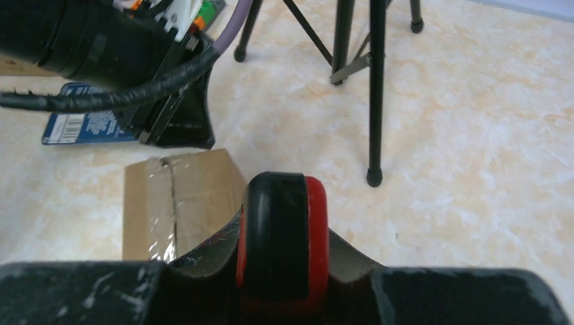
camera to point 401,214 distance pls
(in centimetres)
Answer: 34.5
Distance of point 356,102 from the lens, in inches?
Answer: 16.1
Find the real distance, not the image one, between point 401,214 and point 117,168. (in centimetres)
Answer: 37.6
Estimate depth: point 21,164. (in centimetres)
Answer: 41.6
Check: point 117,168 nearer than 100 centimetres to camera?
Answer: yes
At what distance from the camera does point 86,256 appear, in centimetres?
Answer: 35.8
